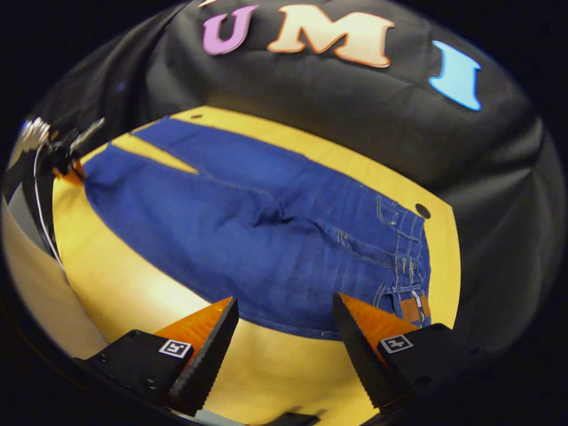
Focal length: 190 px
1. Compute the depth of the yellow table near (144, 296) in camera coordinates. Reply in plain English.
About 17.9 cm.
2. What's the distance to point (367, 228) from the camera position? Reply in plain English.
It's about 31.6 cm away.
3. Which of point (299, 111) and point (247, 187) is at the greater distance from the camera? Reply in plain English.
It's point (299, 111).
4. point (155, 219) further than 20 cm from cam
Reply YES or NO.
YES.
